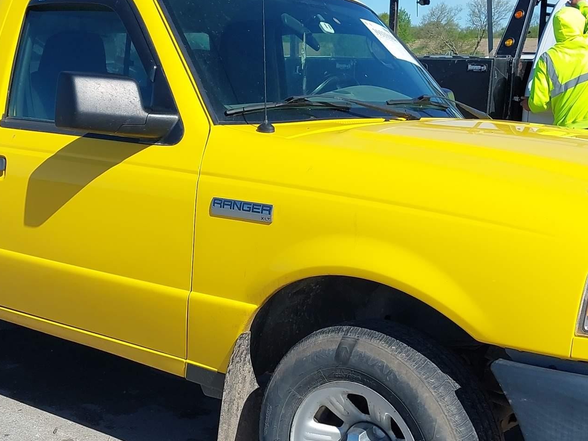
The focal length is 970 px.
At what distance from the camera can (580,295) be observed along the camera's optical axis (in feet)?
8.63

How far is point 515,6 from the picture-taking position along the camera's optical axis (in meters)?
9.41

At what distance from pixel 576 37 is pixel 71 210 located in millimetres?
4921

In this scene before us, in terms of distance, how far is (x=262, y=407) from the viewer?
3440 millimetres

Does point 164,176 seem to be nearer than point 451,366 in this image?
No

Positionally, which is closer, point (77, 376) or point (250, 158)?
point (250, 158)

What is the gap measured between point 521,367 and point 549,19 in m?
6.61

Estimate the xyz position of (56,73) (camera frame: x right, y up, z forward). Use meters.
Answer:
(-1.01, 0.62, 4.14)

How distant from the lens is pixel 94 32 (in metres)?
4.02

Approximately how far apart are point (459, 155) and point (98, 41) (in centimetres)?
167

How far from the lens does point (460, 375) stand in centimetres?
296

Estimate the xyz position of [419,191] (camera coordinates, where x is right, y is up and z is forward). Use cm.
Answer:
(38, 9, 296)

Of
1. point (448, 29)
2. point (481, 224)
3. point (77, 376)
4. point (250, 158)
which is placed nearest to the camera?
point (481, 224)

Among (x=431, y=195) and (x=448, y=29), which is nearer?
(x=431, y=195)

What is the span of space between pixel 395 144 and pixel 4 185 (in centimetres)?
176

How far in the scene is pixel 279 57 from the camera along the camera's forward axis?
3951mm

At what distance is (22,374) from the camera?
5285mm

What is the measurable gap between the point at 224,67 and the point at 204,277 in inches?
32.9

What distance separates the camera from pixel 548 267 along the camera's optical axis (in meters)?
2.67

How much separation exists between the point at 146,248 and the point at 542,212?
60.2 inches

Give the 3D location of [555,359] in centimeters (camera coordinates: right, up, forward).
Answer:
(73, -39, 272)

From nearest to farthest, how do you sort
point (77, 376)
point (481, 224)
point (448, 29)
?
point (481, 224), point (77, 376), point (448, 29)

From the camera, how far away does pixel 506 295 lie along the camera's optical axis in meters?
2.74
